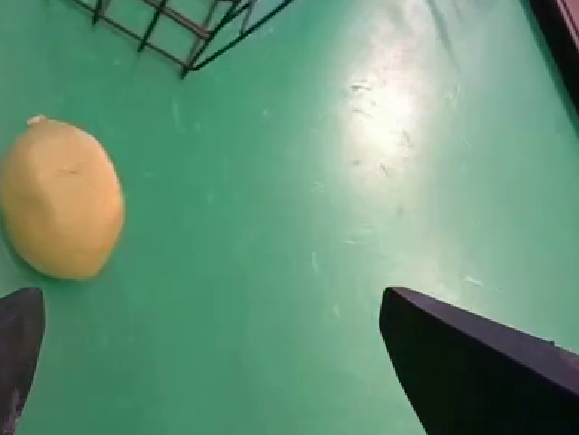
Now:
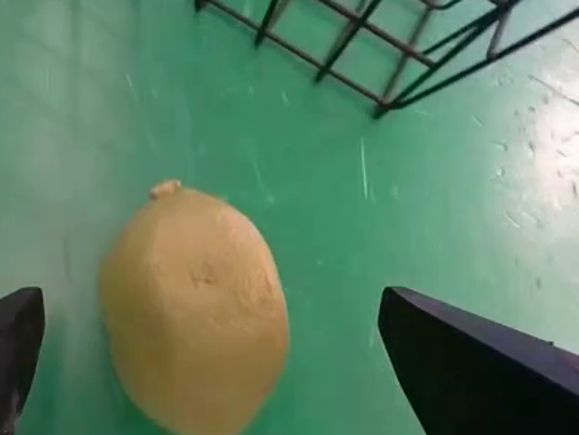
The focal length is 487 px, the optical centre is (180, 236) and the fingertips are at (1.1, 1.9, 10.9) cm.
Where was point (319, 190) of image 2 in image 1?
[145, 126]
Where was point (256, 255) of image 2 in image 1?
[100, 157]
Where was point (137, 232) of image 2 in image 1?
[20, 148]
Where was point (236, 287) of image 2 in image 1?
[88, 175]
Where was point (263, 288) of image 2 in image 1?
[105, 175]
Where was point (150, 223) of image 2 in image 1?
[28, 141]
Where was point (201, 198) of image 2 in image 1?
[60, 125]
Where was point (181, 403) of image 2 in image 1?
[58, 249]
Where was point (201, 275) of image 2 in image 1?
[64, 169]
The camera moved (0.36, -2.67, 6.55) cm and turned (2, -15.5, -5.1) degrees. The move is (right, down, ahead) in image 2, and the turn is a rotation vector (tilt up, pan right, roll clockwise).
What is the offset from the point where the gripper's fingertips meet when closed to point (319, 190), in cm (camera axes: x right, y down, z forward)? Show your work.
Same point in image 1: (145, 126)
Lens distortion: small
Without the rotation = (145, 126) rotated by (-2, 15.5, 5.1) degrees = (287, 145)
Parallax in y = 145 - 190 = -45 px
Pixels from centre = 145 - 236 = -91 px
Depth = (focal length * move down - pixels from centre * move ahead) / parallax = (487 * (-2.67) - (-91) * 6.55) / (-45) = (-1300.29 - (-596.05)) / (-45) = -704.24 / (-45) = 15.6 cm
Right of the camera = (x - centre x) * depth / focal length = (319 - 180) * 15.6 / 487 = 4.5 cm
Down from the camera = (y - centre y) * depth / focal length = (190 - 236) * 15.6 / 487 = -1.5 cm
Offset = (right, down, depth) - fingertips = (4.5, -1.5, 15.6) - (1.1, 1.9, 10.9) = (3.4, -3.4, 4.7) cm
Between the fingers? no
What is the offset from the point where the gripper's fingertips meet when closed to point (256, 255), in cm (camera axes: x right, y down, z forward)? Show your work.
Same point in image 1: (100, 157)
Lens distortion: small
Without the rotation = (100, 157) rotated by (-2, 15.5, 5.1) degrees = (239, 174)
Parallax in y = 174 - 255 = -81 px
Pixels from centre = 174 - 236 = -62 px
Depth = (focal length * move down - pixels from centre * move ahead) / parallax = (487 * (-2.67) - (-62) * 6.55) / (-81) = (-1300.29 - (-406.1)) / (-81) = -894.19 / (-81) = 11.0 cm
Right of the camera = (x - centre x) * depth / focal length = (256 - 180) * 11.0 / 487 = 1.7 cm
Down from the camera = (y - centre y) * depth / focal length = (255 - 236) * 11.0 / 487 = 0.4 cm
Offset = (right, down, depth) - fingertips = (1.7, 0.4, 11.0) - (1.1, 1.9, 10.9) = (0.6, -1.5, 0.1) cm
Between the fingers? maybe
